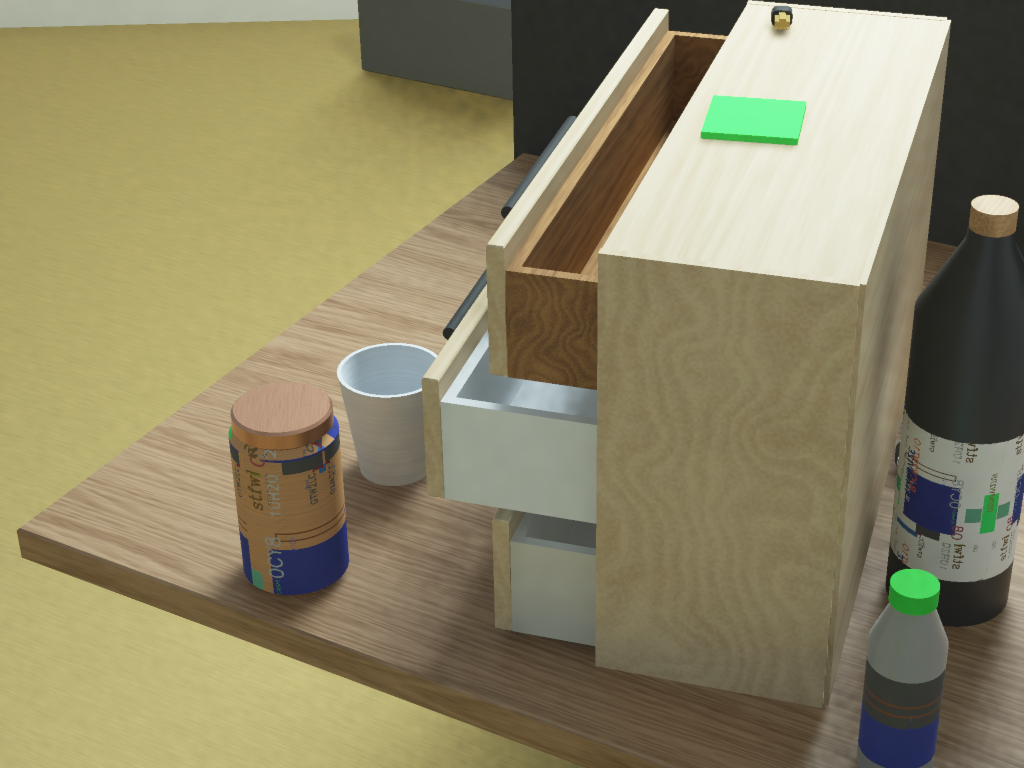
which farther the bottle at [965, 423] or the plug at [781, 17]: The plug.
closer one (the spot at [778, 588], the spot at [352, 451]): The spot at [778, 588].
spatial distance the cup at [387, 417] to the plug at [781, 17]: 0.43 meters.
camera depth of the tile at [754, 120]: 1.30 meters.
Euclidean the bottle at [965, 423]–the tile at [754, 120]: 0.25 meters.
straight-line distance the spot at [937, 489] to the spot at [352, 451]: 0.50 meters.
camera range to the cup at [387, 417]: 1.46 meters.
